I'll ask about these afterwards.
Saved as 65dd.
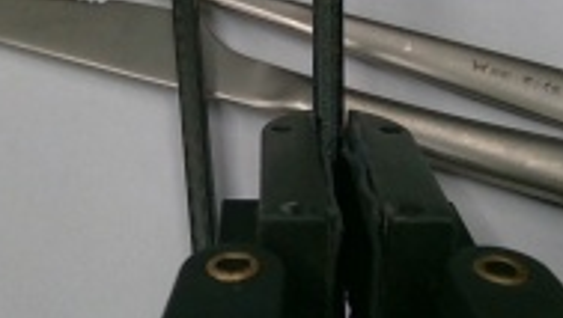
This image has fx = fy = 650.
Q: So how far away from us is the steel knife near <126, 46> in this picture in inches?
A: 6.0 in
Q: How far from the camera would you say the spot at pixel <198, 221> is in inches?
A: 5.2 in
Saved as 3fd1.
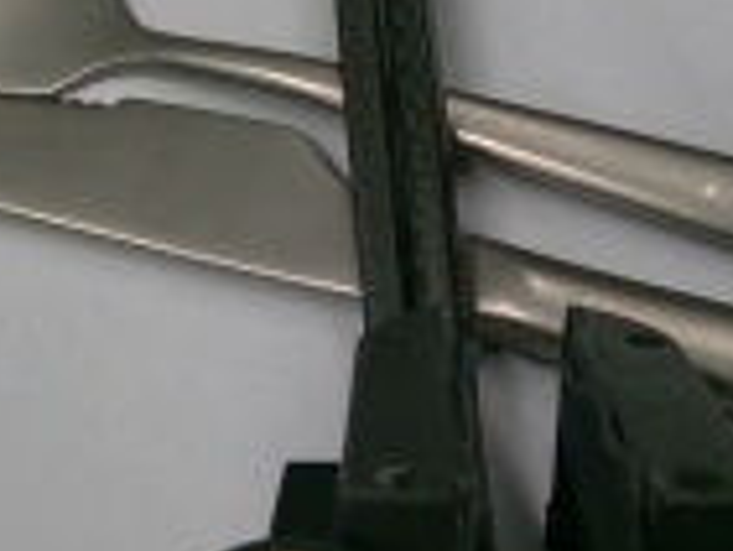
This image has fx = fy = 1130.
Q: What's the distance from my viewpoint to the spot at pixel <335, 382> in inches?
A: 5.1 in
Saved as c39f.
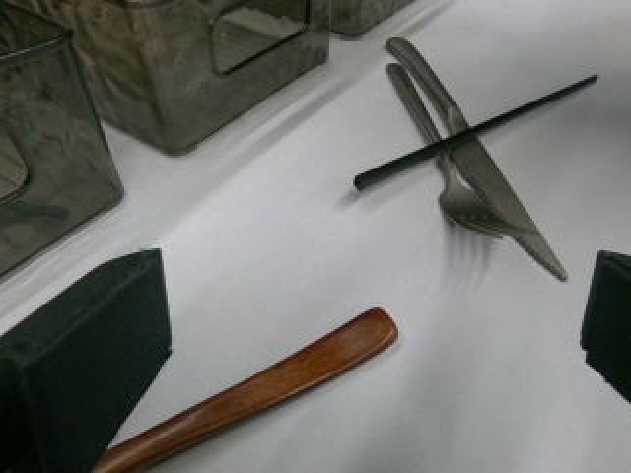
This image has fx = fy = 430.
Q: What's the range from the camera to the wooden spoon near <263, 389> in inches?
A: 5.7 in
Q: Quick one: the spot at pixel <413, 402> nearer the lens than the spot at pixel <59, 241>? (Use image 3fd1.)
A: Yes
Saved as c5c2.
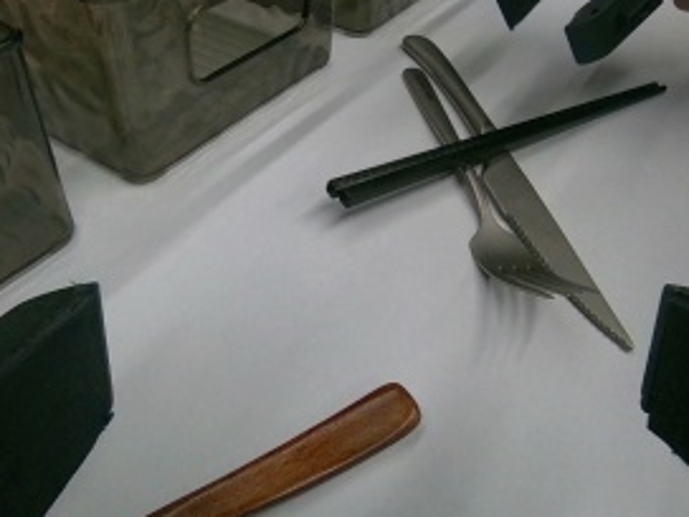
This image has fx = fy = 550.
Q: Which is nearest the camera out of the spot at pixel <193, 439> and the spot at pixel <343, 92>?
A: The spot at pixel <193, 439>
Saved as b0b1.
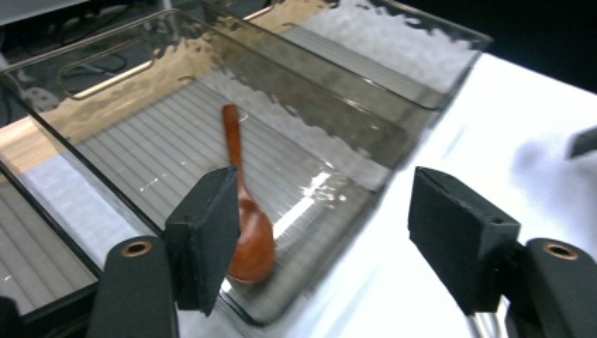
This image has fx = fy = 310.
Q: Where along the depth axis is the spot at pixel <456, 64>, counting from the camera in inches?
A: 12.8 in
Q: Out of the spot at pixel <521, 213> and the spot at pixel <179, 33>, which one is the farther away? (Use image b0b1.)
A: The spot at pixel <179, 33>
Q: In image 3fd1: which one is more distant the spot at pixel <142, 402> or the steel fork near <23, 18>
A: The steel fork near <23, 18>
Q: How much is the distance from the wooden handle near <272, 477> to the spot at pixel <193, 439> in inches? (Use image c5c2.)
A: 1.1 in
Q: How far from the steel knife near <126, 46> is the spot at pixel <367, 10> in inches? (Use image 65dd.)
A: 2.3 in
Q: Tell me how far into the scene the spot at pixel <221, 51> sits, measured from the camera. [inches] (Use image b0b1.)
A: 11.4 in
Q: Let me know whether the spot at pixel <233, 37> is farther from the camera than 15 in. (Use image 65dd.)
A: No
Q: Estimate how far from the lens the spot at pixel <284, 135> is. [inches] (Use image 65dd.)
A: 3.7 in
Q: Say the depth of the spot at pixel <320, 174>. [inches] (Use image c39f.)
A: 8.9 in
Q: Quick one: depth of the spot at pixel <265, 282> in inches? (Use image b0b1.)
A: 8.3 in
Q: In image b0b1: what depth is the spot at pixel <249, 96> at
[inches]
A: 11.8 in
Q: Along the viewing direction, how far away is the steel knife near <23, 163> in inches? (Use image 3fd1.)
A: 5.7 in
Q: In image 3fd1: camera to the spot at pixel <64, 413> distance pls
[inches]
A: 5.2 in
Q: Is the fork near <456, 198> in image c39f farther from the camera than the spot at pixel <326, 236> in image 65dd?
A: Yes
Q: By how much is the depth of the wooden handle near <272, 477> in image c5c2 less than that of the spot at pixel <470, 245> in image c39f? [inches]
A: 1.9 in
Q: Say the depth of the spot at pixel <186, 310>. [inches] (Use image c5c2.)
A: 7.4 in
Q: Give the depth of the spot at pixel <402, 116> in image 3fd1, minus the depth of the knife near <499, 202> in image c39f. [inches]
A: -3.0 in
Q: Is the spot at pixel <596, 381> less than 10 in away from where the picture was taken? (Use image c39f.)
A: Yes
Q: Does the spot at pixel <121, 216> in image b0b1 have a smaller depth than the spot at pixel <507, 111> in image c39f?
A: Yes
